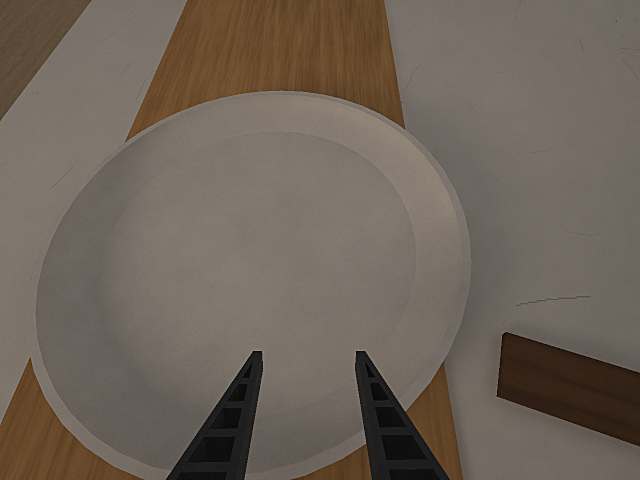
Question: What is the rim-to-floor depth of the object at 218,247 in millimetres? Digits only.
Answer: 16

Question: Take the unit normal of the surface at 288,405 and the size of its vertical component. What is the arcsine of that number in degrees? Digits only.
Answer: 89

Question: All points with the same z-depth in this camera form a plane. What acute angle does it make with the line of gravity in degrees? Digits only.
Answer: 60

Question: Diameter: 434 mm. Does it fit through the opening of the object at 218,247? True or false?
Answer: false

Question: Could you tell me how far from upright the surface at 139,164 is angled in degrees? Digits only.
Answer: 56

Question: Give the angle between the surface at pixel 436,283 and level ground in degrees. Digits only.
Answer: 32

